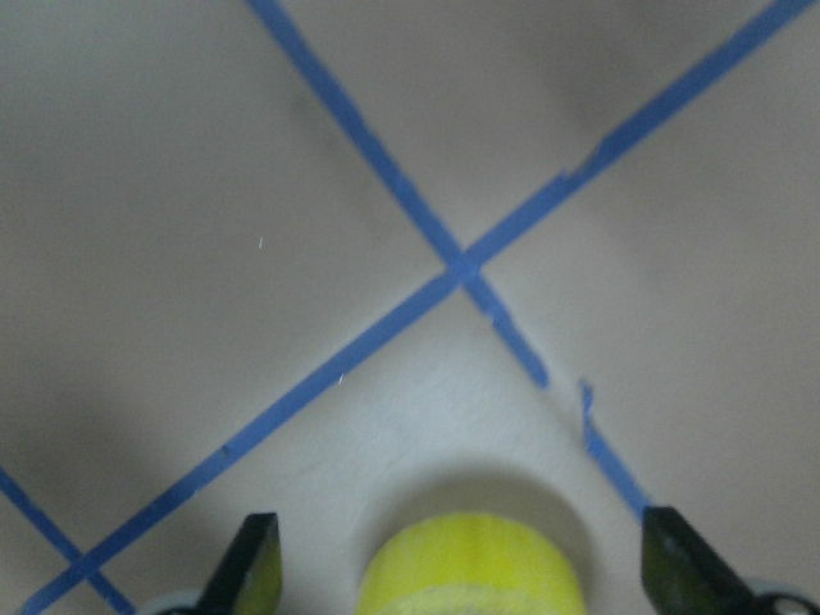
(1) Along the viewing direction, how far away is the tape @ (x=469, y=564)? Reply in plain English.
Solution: 24.3 centimetres.
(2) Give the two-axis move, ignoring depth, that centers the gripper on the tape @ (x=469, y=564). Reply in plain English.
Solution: Move 1.1 centimetres to the right and 5.5 centimetres down.
